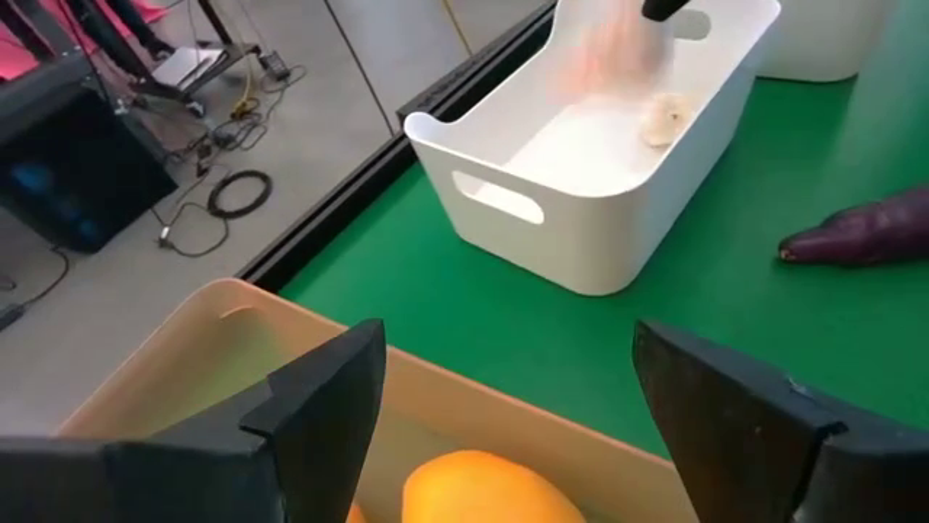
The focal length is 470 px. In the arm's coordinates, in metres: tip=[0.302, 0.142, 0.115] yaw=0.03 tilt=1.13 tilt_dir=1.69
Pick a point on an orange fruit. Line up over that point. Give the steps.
Orange fruit: pixel (479, 491)
Spot straight below the gripper: (539, 471)
Gap right in the image ≈ -0.020 m
Gap up in the image ≈ -0.006 m
Image right, in the arm's axes = (cos(yaw), sin(yaw)) = (cos(0.03), sin(0.03)) = (1.000, 0.030)
Image up, in the arm's axes = (-sin(yaw), cos(yaw)) = (-0.030, 1.000)
Move = gap right × image right + gap up × image up = -0.020 × (1.000, 0.030) + (-0.006) × (-0.030, 1.000) = (-0.020, -0.007) m
Target = tip + move = (0.302, 0.142) + (-0.020, -0.007) = (0.282, 0.135) m
Distance to move = √((-0.020)² + (-0.007)²) = 0.021 m
Lined up before the move (within 0.02 m)? 0.021 ≥ 0.02, so no
